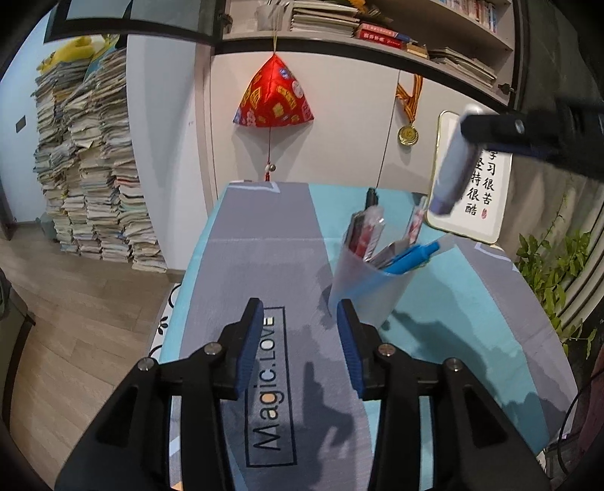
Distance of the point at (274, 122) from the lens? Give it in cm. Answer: Its depth is about 48.8 cm.
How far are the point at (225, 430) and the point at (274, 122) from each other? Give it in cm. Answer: Close to 56.2 cm.
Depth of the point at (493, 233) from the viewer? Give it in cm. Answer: Estimated at 36.4 cm.
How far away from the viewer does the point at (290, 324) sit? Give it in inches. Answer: Approximately 8.9 in.
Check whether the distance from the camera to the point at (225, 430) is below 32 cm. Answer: yes
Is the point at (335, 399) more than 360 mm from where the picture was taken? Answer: no
